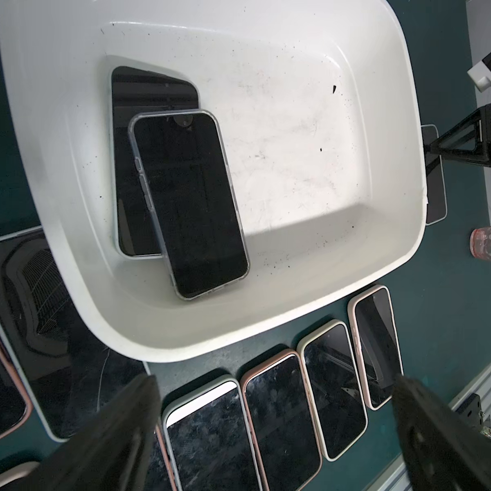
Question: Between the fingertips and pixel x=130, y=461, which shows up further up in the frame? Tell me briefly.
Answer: The fingertips are further up in the frame.

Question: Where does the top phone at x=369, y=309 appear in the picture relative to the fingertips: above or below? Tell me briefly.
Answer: The top phone at x=369, y=309 appears above the fingertips in the picture.

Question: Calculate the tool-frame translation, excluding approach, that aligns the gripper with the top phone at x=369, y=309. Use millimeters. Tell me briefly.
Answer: Move the gripper 125mm to the right and 160mm down.

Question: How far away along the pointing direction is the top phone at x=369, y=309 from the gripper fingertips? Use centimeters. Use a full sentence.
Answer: Moving straight along its axis, the tool tip reaches the level of the top phone at x=369, y=309 after 22.8cm.

